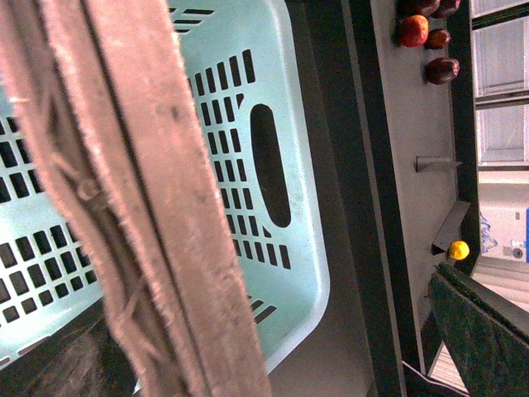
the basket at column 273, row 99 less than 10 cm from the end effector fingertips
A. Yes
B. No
B.
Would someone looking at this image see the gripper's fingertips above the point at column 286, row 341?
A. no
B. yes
B.
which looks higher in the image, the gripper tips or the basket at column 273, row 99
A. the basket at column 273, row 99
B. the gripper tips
A.
